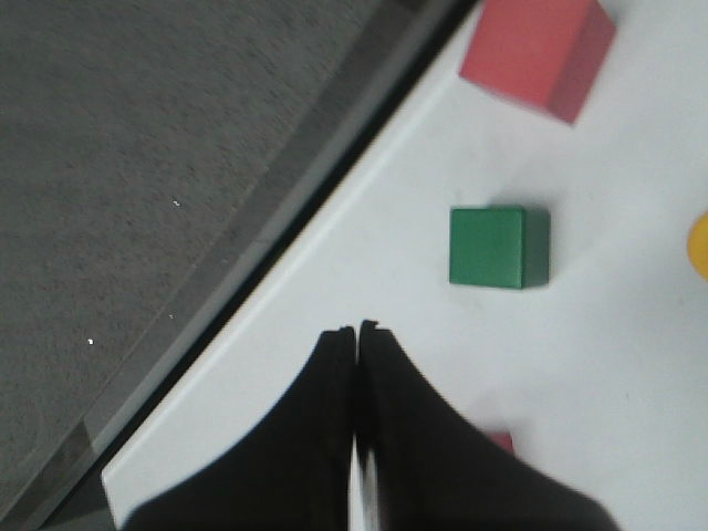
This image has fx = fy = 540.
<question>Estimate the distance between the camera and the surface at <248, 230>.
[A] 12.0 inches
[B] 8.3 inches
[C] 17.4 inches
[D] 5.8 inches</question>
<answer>C</answer>
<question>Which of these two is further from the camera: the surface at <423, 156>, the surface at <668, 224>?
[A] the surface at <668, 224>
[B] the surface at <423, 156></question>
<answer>B</answer>
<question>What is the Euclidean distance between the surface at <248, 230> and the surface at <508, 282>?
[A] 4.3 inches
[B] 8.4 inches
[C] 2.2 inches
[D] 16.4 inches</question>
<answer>B</answer>
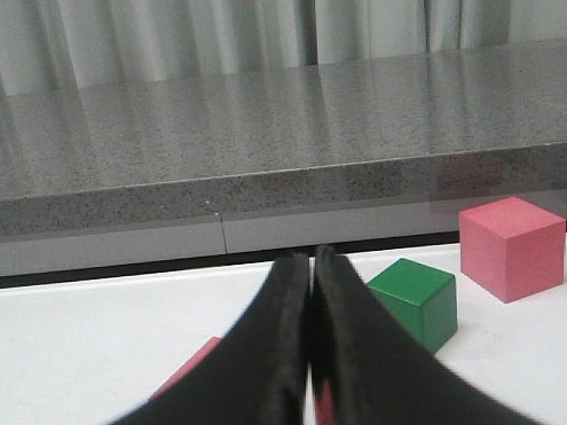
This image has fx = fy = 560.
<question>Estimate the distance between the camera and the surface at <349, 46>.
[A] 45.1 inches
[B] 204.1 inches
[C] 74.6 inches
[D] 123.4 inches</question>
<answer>A</answer>
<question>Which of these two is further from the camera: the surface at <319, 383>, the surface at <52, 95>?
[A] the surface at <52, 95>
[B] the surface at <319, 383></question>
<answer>A</answer>
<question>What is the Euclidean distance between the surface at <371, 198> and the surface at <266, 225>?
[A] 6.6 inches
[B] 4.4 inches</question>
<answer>B</answer>
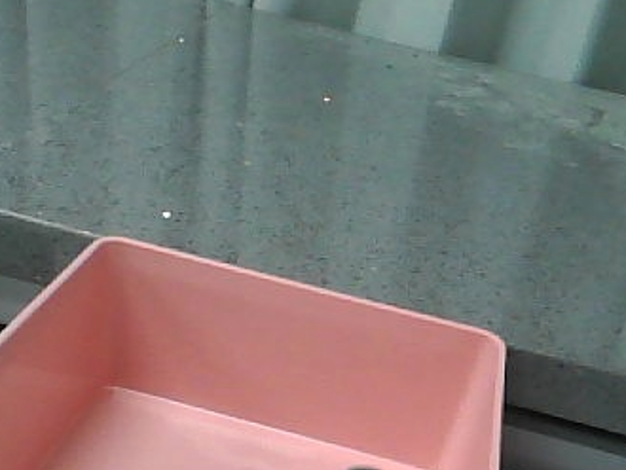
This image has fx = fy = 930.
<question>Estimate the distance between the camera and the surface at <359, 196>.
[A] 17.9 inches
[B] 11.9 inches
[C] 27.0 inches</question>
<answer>C</answer>
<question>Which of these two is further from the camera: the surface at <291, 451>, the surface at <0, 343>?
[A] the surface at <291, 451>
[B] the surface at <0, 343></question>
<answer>A</answer>
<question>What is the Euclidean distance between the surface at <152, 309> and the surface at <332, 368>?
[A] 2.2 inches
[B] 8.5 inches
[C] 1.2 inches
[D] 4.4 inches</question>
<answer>D</answer>
